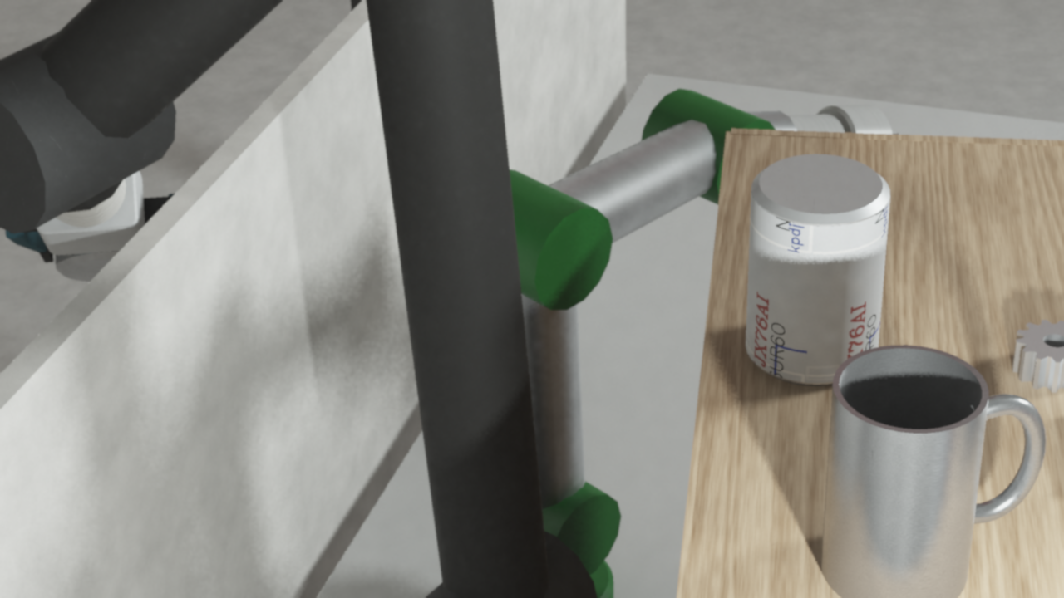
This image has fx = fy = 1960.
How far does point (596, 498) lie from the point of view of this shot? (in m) 1.51
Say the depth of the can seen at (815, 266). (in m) 1.04
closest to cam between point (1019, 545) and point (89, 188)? point (1019, 545)
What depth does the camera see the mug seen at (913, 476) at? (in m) 0.88
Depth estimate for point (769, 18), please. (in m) 4.55
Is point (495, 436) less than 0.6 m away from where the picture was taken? nope
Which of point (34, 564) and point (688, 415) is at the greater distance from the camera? point (688, 415)
